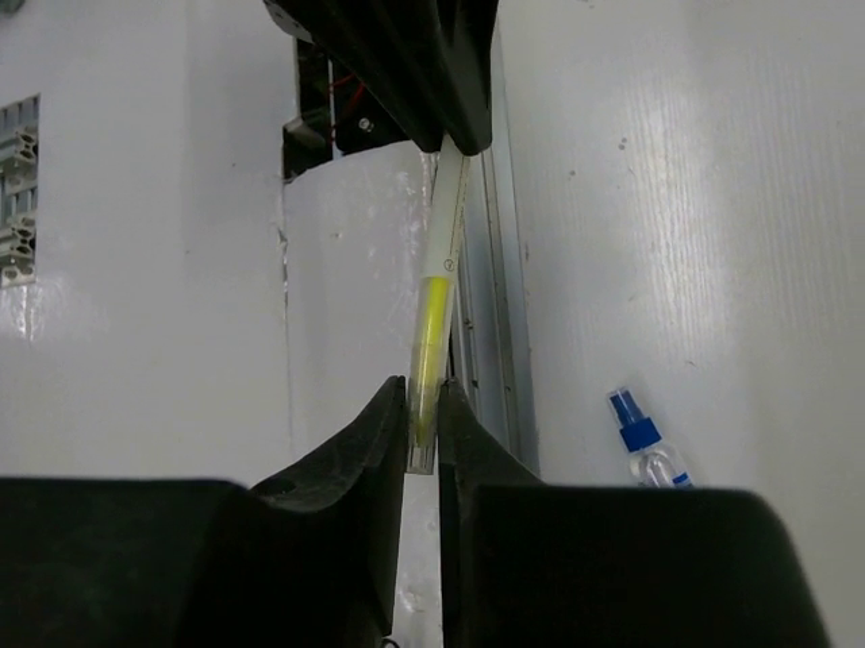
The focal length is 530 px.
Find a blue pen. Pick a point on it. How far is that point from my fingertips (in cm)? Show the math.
Where the fingertips would meet: pixel (423, 388), depth ~ 14.9 cm
Blue pen: pixel (656, 462), depth ~ 34.4 cm
Forward = object depth - fingertip depth = 34.4 - 14.9 = 19.5 cm
Right of the fingertips ~ 14.4 cm
Down from the fingertips ~ 7.4 cm
Straight-line distance = sqrt(forward**2 + right**2 + down**2) = sqrt(19.5**2 + 14.4**2 + 7.4**2) = 25.3 cm
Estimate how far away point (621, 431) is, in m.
0.347
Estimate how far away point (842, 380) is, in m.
0.322
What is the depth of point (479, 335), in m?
0.418
